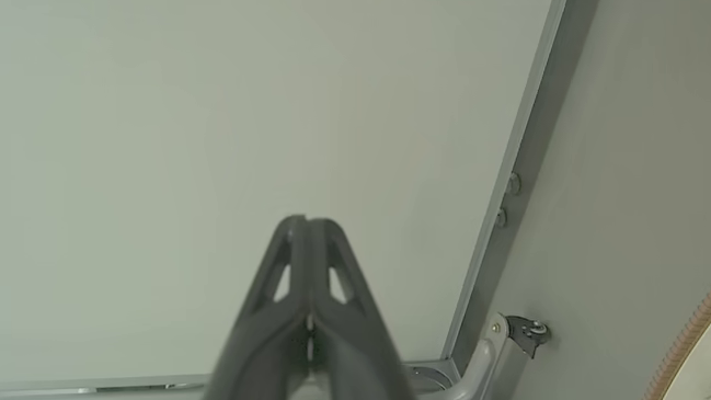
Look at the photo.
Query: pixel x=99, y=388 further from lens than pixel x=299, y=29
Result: yes
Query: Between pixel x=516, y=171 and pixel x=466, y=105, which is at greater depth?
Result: pixel x=516, y=171
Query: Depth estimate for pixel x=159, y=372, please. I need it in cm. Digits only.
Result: 94.8
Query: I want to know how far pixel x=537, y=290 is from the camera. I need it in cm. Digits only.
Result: 89.1
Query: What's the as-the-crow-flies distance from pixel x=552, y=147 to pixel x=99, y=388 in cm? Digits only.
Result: 86.2
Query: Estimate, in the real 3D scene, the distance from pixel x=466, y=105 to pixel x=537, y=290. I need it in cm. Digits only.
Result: 32.7
